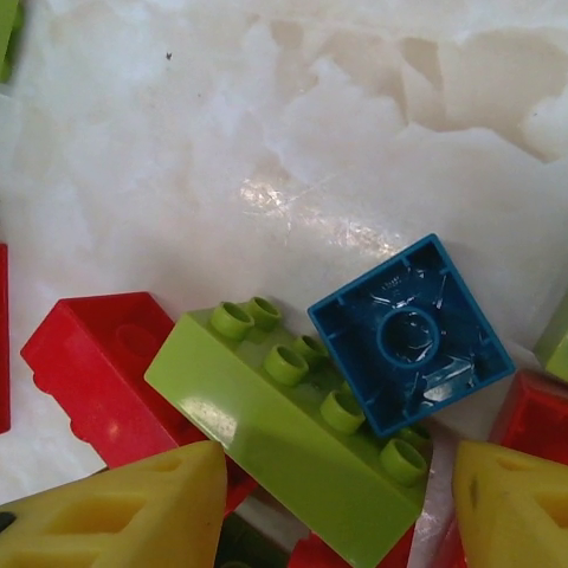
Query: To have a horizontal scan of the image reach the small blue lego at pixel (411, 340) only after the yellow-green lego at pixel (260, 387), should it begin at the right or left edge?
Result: left
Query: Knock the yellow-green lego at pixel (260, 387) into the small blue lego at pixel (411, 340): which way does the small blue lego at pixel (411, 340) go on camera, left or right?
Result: right
